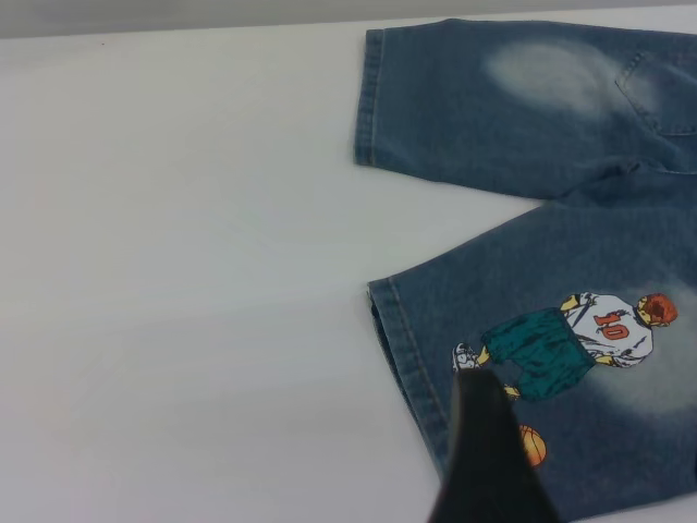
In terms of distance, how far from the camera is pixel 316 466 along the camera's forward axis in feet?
1.432

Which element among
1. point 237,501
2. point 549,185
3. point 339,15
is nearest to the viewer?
point 237,501

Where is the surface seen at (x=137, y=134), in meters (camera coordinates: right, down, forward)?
(-0.199, -0.123, 0.613)

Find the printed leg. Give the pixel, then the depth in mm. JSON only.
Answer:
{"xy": [610, 436], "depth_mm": 444}

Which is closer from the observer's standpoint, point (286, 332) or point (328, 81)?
point (286, 332)

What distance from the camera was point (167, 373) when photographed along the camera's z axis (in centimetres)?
47.5

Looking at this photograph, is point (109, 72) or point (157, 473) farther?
point (109, 72)

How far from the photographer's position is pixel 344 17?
743mm

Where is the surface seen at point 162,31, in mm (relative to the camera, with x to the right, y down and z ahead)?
(-202, -249, 703)

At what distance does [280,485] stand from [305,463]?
0.068 feet

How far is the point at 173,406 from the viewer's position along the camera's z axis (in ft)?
1.511

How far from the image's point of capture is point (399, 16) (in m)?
0.732

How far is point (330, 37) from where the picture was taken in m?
0.695

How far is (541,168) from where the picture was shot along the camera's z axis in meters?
0.581

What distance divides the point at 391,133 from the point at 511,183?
11.9 cm

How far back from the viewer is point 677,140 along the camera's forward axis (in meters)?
0.599

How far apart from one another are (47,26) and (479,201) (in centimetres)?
48.8

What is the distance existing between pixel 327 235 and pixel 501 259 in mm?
141
